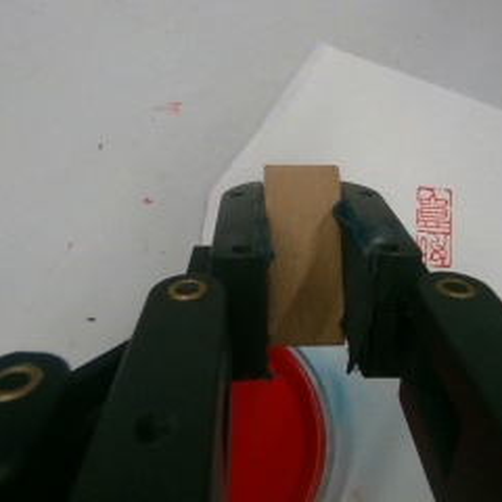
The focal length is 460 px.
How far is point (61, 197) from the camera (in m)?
0.180
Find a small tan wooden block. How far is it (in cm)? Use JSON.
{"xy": [302, 187], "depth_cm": 10.0}
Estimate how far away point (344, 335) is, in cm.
10.0
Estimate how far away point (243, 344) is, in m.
0.084
